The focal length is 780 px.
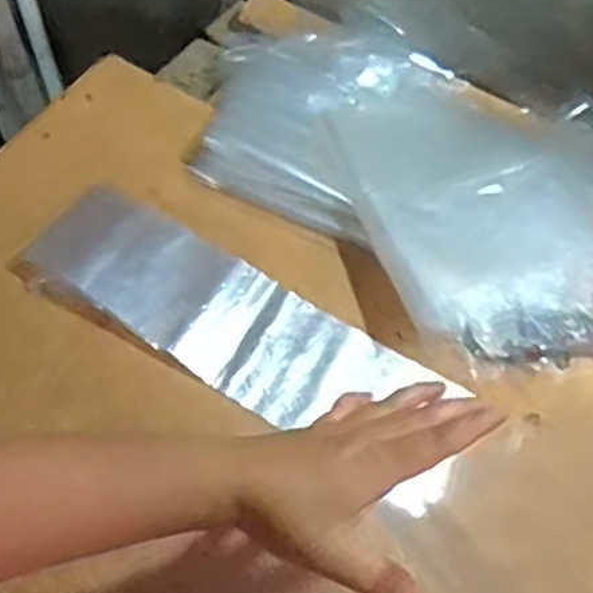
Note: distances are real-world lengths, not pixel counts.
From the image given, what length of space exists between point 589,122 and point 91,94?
1.577ft

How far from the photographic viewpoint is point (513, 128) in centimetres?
78.9

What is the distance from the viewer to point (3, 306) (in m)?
0.61

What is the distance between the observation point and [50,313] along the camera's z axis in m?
0.61

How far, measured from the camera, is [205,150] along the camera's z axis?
0.70 m

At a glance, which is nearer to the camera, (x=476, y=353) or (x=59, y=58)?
(x=476, y=353)

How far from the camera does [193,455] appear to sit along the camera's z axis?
1.309 feet

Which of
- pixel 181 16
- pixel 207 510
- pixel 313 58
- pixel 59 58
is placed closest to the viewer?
pixel 207 510

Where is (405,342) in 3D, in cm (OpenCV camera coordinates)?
(8.7, 3.7, 66.4)

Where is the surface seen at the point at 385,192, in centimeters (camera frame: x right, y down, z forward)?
(7.7, -9.3, 71.1)

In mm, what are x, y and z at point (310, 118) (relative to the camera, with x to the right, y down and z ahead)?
(12, -173, 759)

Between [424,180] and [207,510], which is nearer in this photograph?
[207,510]

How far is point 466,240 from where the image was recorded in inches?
26.61

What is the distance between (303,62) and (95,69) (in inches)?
8.42

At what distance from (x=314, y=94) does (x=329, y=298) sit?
8.60 inches

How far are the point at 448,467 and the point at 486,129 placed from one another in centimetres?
34.7

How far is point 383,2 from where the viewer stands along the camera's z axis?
855 mm

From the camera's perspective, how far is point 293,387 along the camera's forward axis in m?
0.63

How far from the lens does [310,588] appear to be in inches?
21.29

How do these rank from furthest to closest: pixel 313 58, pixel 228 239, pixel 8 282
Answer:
pixel 313 58 > pixel 228 239 > pixel 8 282

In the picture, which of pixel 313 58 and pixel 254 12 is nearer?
pixel 313 58

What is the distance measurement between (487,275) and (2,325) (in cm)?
39.4

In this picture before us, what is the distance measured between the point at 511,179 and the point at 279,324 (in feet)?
0.81
